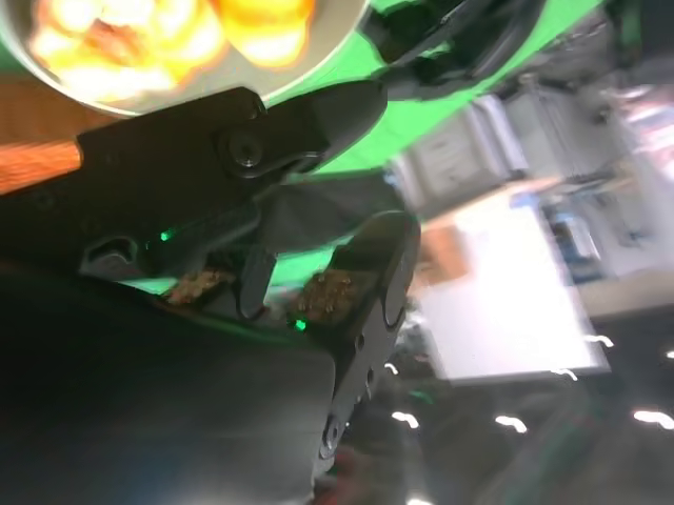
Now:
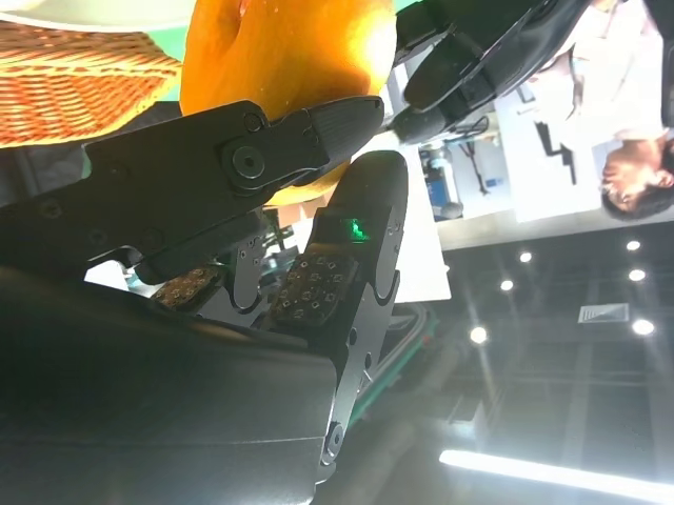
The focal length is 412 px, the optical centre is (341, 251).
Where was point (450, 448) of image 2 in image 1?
out of view
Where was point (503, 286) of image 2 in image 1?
[670, 355]
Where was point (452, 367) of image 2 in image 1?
[617, 458]
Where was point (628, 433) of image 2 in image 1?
out of view
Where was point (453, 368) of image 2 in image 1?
[618, 459]
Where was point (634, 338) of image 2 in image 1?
out of view
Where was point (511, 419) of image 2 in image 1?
out of view
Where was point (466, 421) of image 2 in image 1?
out of view
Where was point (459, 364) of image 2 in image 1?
[627, 454]
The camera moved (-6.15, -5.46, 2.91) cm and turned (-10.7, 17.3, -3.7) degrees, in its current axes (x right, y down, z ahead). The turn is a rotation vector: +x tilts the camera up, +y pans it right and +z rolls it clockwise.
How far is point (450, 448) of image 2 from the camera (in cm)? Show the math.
In image 1: out of view, so can't triangulate
Estimated depth ≈ 337.1 cm
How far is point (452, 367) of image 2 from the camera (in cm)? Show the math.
In image 1: (617, 458)
Lens distortion: small
Without the rotation = (617, 458) rotated by (10.7, -17.3, 3.7) degrees = (443, 360)
Disparity in x = 443 - 452 = -9 px, too small to triangulate
Estimated depth ≈ 429.5 cm
